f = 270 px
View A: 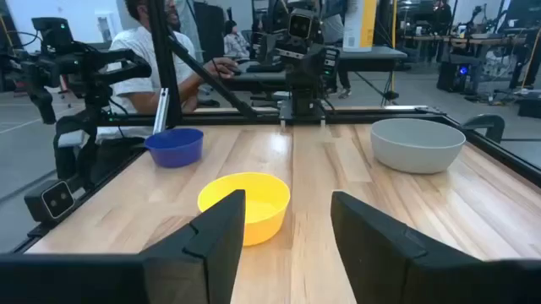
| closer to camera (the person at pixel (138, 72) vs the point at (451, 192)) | point at (451, 192) |
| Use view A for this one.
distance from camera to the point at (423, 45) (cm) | 470.0 |
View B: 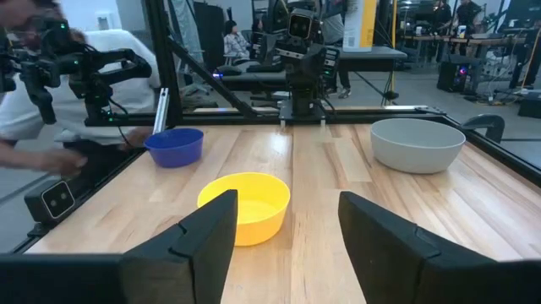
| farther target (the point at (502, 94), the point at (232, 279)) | point at (502, 94) |
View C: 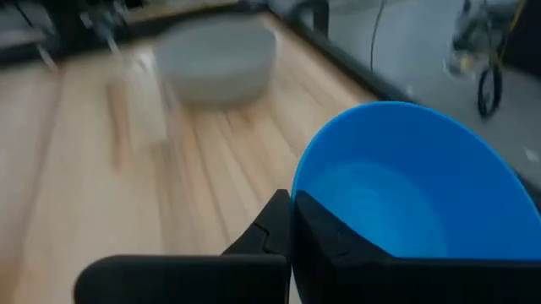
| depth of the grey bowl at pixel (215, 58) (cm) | 41.2 |
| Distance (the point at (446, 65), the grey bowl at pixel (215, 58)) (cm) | 223.6 |
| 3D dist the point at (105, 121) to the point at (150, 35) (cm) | 25.2 |
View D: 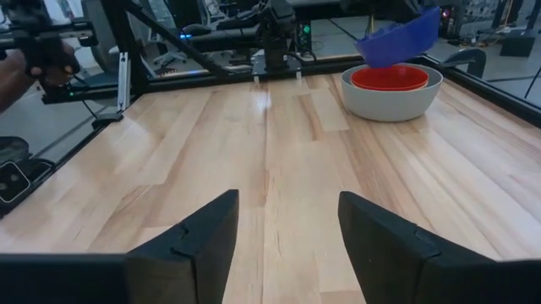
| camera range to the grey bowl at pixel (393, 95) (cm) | 41.1 |
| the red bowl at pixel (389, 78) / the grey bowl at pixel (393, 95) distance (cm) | 10.6 |
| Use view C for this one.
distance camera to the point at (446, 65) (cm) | 205.3 |
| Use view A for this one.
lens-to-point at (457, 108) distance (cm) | 360.7 |
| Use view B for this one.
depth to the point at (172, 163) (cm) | 53.1 |
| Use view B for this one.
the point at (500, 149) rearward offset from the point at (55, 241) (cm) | 17.4 |
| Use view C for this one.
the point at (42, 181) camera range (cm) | 28.2 |
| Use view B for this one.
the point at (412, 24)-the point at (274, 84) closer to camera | point at (274, 84) |
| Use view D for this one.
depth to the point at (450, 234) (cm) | 25.6 |
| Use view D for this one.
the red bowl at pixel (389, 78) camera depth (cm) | 49.9 |
